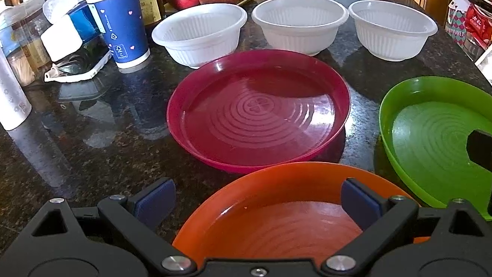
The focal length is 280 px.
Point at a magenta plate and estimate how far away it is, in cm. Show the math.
Pixel: (257, 108)
Edges: (167, 122), (349, 98)
Span in pixels = sqrt((349 - 167)^2 + (122 - 98)^2) = 184 px
Physical span: about 18.3 cm
Depth = focal length * physical span / span in pixels = 280 * 18.3 / 184 = 27.8 cm
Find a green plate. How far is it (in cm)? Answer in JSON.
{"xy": [440, 134], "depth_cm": 24.2}
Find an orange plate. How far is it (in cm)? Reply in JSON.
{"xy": [287, 209], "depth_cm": 20.3}
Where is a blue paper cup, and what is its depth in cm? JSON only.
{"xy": [121, 22], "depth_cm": 34.9}
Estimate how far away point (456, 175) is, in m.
0.205
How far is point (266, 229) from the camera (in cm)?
19.1
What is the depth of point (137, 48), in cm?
39.3
